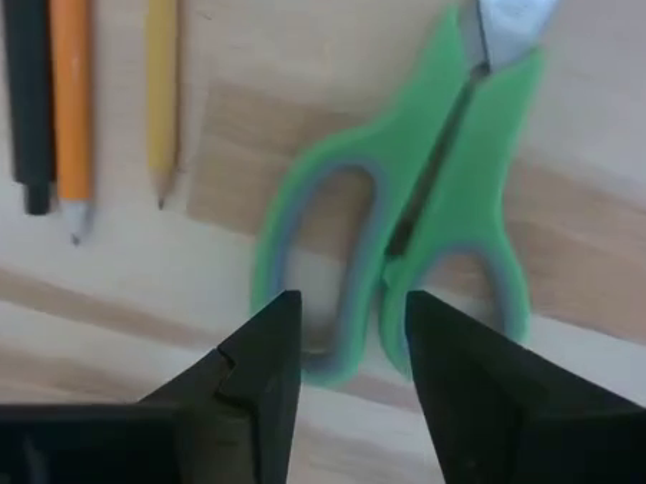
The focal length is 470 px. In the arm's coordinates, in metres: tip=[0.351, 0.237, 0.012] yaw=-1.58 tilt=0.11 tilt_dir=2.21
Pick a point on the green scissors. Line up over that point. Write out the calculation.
Green scissors: pixel (424, 212)
Spot straight below the gripper: (356, 281)
Offset right in the image ~ 0.016 m
Offset up in the image ~ 0.019 m
Image right, in the arm's axes = (cos(yaw), sin(yaw)) = (cos(-1.58), sin(-1.58)) = (-0.009, -1.000)
Image up, in the arm's axes = (-sin(yaw), cos(yaw)) = (1.000, -0.009)
Move = offset right * image right + offset up * image up = 0.016 * (-0.009, -1.000) + 0.019 * (1.000, -0.009) = (0.019, -0.016) m
New position = tip + move = (0.351, 0.237) + (0.019, -0.016) = (0.370, 0.221) m
Distance to move = sqrt(0.019**2 + (-0.016)**2) = 0.025 m
Lined up before the move (within 0.02 m)? 0.025 >= 0.02, so no
